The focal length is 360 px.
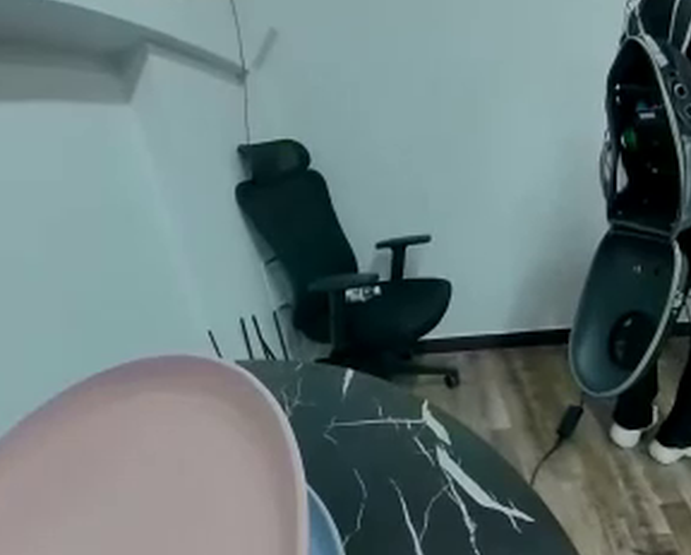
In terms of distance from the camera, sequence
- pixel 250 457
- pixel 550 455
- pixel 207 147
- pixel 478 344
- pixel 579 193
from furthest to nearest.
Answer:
pixel 478 344
pixel 579 193
pixel 207 147
pixel 550 455
pixel 250 457

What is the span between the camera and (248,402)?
0.463 feet

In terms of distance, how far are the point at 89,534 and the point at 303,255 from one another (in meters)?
1.321

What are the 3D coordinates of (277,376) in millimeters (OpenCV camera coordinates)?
(-84, 118, 425)

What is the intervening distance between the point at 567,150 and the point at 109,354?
71.20 inches

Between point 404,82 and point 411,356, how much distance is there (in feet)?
4.004

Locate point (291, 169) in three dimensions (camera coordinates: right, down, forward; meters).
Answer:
(-0.213, -0.449, 1.525)

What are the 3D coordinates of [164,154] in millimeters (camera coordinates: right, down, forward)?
(-512, -384, 1011)

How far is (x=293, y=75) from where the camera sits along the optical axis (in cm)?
154.6

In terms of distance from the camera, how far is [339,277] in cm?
117.9

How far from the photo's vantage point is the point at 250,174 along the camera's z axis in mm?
1386

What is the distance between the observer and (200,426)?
146 millimetres

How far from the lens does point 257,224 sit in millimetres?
1328

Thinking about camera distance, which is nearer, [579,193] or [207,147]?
[207,147]

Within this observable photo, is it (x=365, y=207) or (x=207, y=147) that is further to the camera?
(x=365, y=207)

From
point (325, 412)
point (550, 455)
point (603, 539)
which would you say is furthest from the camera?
point (550, 455)

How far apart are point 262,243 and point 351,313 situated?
1.492 feet

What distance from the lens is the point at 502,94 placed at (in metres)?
1.464

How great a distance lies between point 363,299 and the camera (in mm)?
1470

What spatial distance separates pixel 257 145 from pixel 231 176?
0.675ft

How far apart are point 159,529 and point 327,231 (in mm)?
1491

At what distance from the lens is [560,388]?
1.370m

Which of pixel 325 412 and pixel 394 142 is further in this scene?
pixel 394 142
